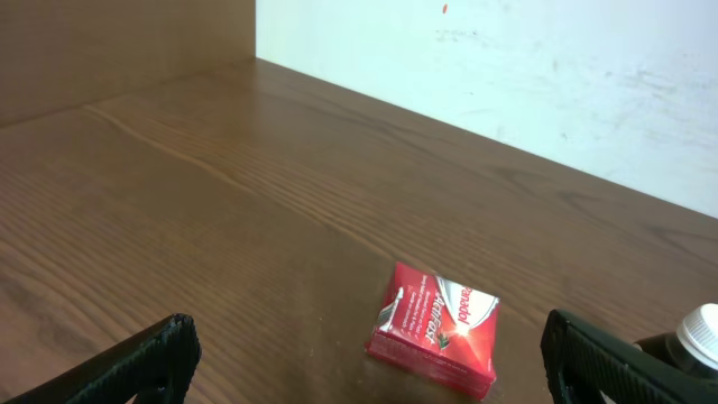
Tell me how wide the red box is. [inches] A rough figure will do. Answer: Roughly 3 in
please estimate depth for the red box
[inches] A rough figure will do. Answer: Roughly 10 in
